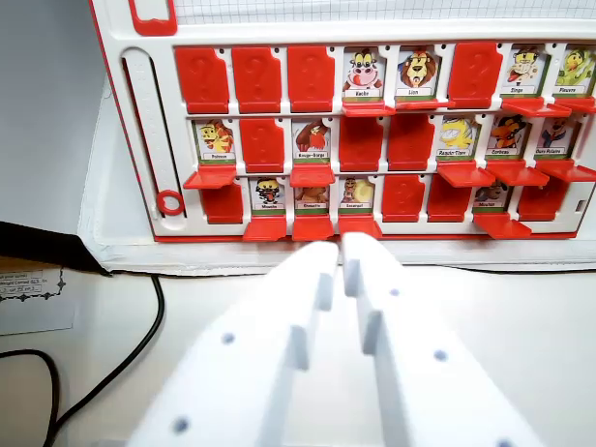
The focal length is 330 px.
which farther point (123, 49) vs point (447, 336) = point (123, 49)
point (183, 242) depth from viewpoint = 10.2 in
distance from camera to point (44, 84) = 9.5 in
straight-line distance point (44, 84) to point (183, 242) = 5.9 in
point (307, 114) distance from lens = 8.2 in
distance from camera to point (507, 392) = 9.0 in
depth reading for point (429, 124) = 8.3 in
